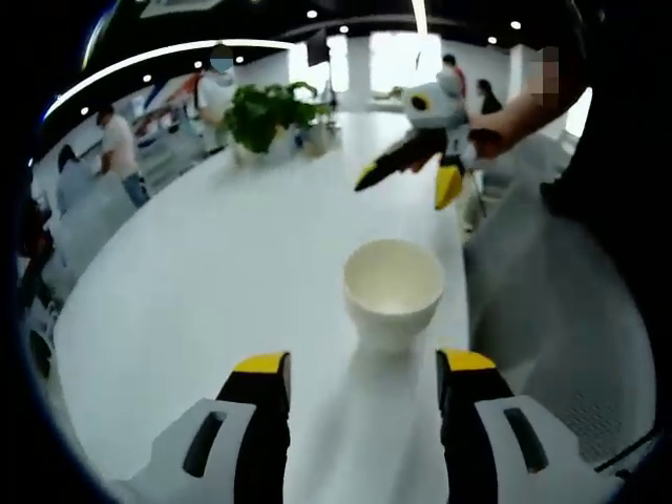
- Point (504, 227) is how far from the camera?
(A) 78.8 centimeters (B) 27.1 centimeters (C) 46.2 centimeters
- (B) 27.1 centimeters
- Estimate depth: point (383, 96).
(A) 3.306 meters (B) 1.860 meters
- (A) 3.306 meters
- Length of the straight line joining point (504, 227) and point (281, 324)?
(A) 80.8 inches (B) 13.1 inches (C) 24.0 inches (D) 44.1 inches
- (B) 13.1 inches
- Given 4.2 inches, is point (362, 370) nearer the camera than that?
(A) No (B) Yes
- (A) No
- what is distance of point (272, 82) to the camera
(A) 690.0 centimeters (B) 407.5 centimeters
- (B) 407.5 centimeters
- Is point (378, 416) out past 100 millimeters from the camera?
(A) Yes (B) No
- (A) Yes
